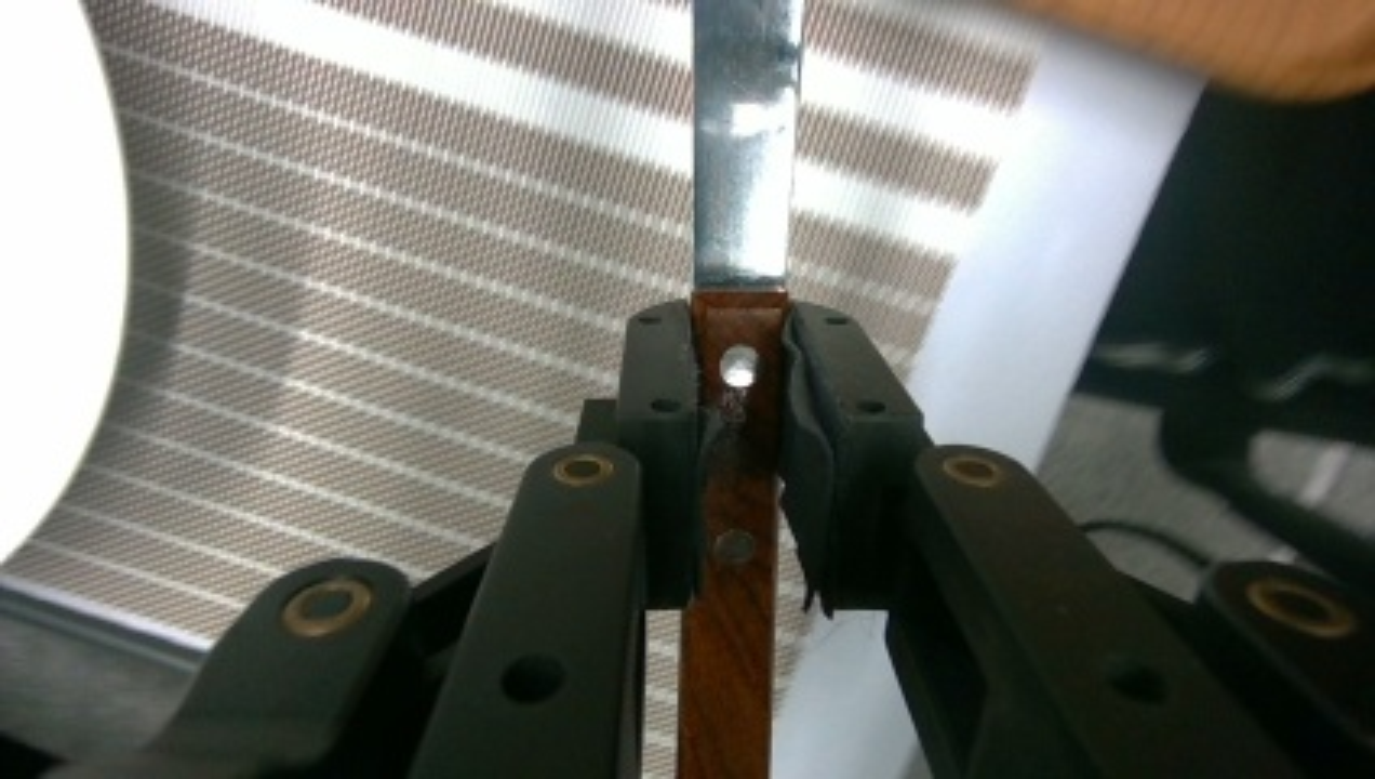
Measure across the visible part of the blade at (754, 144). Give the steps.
True span: about 1.3 cm
Edge pixels: (695, 144), (792, 144)
Apparent span = 792 - 695 = 97 px
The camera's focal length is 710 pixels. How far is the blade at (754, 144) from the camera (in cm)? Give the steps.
Depth = focal length * true span / apparent span = 710 * 1.3 / 97 = 9.5 cm
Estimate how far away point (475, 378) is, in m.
0.172
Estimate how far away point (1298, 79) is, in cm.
14.7
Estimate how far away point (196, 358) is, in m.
0.173
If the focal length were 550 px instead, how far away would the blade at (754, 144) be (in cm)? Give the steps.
Depth = focal length * true span / apparent span = 550 * 1.3 / 97 = 7.4 cm
